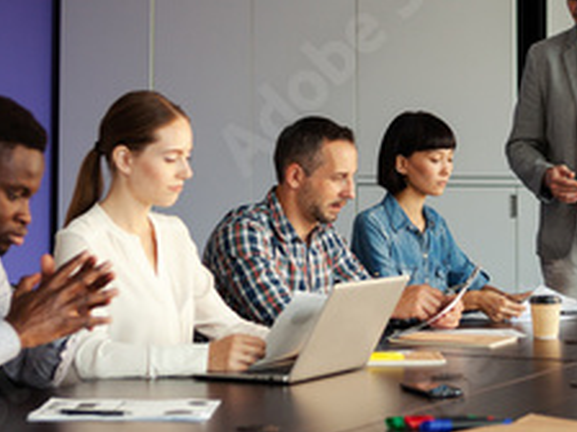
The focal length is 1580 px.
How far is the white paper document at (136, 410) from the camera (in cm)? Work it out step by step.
Endpoints: (35, 409), (217, 409)
Real size: about 29.7 cm
Size in the image = 217 - 35 = 182 px
Depth = focal length * real size / size in the image = 1580 * 29.7 / 182 = 257.8 cm
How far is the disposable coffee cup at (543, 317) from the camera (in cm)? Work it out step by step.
Endpoints: (545, 293), (545, 341)
Real size: about 11.2 cm
Size in the image = 341 - 293 = 48 px
Depth = focal length * real size / size in the image = 1580 * 11.2 / 48 = 368.7 cm
